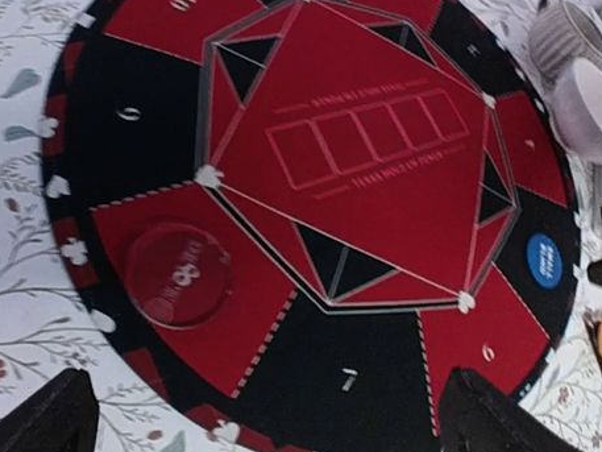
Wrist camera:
What lateral offset do the fingertips have to make up to be aligned with the blue disc?
It comes to 23.8 cm to the right.

Sideways, where's the white bowl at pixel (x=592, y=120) compared to the fingertips?
Close to 30.6 cm to the right.

How far is the blue disc in front of your fingers, counting only the gripper's forward direction?
I'd say 21.1 cm.

What is the projected distance from the fingertips to the white bowl along the approach direction?
Approx. 27.2 cm.

